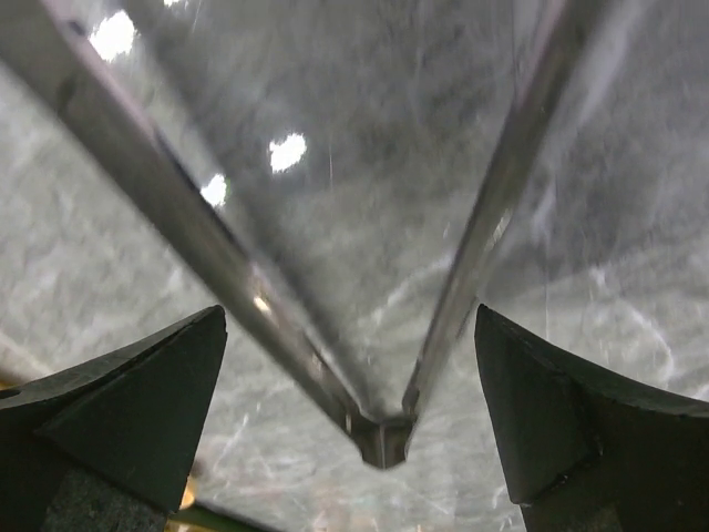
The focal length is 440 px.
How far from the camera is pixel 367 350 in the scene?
176 mm

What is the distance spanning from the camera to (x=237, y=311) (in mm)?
158

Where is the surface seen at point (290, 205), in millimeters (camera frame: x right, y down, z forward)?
(-21, -17, 126)

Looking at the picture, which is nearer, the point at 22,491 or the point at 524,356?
the point at 22,491

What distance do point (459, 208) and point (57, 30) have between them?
4.14 inches

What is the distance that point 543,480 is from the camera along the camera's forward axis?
0.09 m

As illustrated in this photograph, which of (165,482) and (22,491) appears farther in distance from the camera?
(165,482)

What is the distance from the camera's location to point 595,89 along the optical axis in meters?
0.10

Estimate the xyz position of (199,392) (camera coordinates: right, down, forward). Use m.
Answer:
(-0.048, 0.038, 0.128)

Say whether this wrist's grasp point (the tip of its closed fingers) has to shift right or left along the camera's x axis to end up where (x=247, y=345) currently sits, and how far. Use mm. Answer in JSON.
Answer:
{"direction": "left", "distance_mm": 42}

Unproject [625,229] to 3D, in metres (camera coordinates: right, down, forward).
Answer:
(0.077, -0.010, 0.126)

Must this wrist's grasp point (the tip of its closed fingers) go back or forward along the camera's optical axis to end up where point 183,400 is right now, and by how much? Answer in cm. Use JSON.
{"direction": "back", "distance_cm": 3.3}

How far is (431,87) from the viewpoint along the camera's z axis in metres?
0.10

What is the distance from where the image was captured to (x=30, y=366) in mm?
199

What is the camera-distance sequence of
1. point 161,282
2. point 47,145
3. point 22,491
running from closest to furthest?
1. point 22,491
2. point 47,145
3. point 161,282

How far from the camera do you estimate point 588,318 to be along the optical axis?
15.5 centimetres

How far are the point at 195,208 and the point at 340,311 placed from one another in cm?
6.2

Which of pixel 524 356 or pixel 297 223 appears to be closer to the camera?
pixel 524 356

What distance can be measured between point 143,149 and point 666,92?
0.13 m

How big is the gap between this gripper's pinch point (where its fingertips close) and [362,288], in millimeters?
11

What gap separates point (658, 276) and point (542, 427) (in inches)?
3.14

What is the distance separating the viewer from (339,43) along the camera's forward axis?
3.72 inches

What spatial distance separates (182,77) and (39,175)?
0.190ft

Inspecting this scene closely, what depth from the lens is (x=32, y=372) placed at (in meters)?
0.20

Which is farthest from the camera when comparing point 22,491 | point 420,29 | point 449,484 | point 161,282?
point 449,484

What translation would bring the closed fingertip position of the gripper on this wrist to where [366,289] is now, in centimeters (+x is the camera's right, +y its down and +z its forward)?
(0.6, -0.9, 0.1)

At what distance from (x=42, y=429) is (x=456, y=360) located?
0.467 feet
